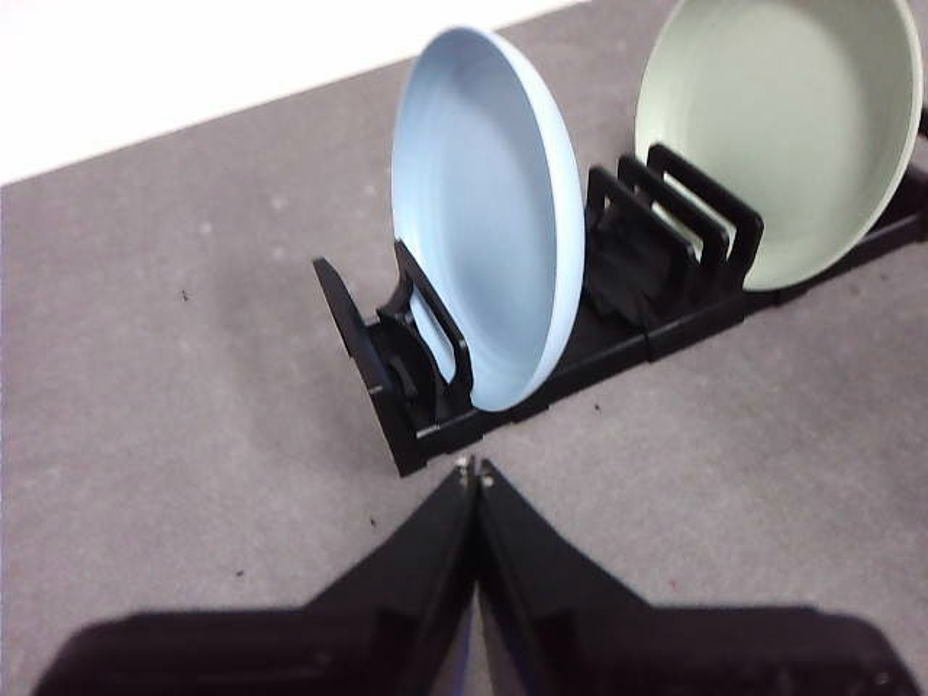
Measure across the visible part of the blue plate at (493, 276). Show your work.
Physical size ≈ 18.6 cm
Edges: (472, 29), (504, 409)
Size in pixels = √((504 - 472)² + (409 - 29)²) = 381 px
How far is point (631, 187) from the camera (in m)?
0.428
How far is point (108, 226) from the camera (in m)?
0.576
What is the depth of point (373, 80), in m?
0.706
